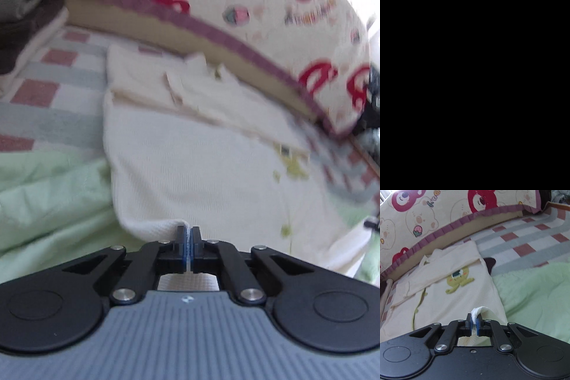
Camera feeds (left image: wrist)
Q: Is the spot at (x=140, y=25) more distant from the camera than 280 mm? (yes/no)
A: yes
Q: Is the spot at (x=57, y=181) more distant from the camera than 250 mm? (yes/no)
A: no
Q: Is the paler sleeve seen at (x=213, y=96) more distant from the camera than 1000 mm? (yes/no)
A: no
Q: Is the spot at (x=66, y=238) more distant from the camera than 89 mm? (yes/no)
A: yes
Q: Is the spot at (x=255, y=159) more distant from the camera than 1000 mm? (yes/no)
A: no
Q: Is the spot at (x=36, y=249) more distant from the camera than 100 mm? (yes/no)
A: yes
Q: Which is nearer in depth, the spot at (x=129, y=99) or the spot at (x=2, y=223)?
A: the spot at (x=2, y=223)
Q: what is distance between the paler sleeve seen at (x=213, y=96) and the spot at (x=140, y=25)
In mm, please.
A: about 321 mm
